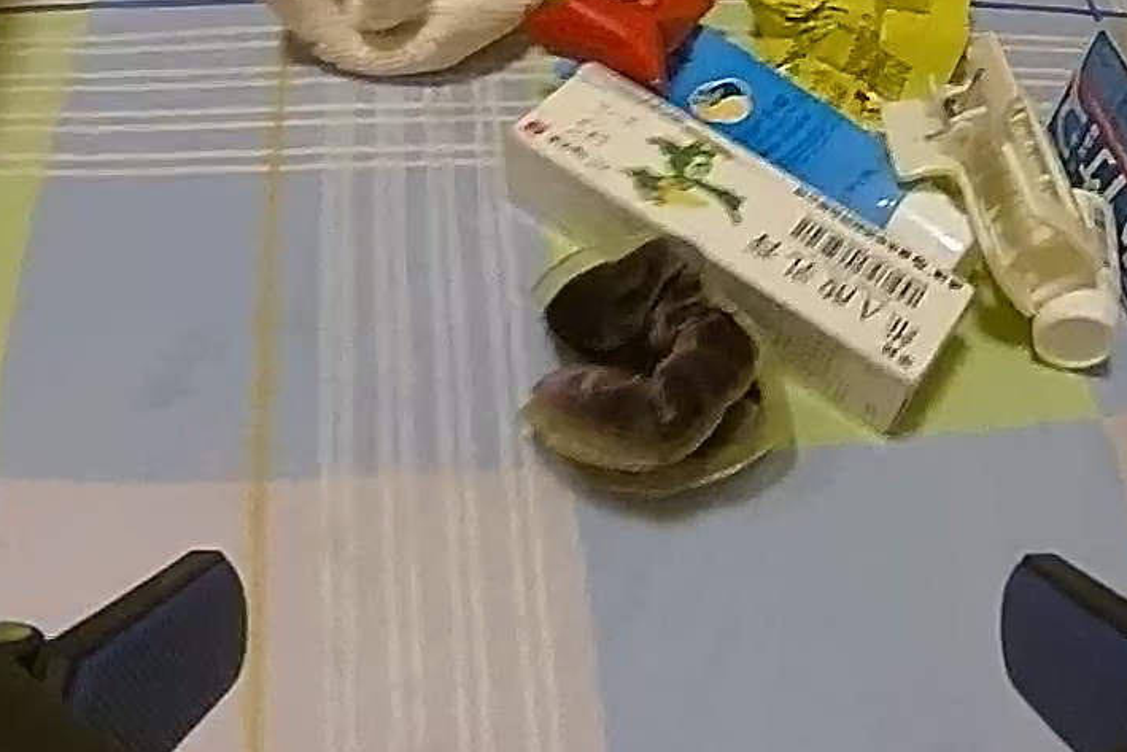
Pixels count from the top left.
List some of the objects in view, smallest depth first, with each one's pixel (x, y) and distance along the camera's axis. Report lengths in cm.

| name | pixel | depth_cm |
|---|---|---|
| dark brown scrunchie | [655, 369] | 25.8 |
| white ointment box | [854, 313] | 28.8 |
| white squeeze tube | [1043, 242] | 29.5 |
| blue and white package | [714, 80] | 35.9 |

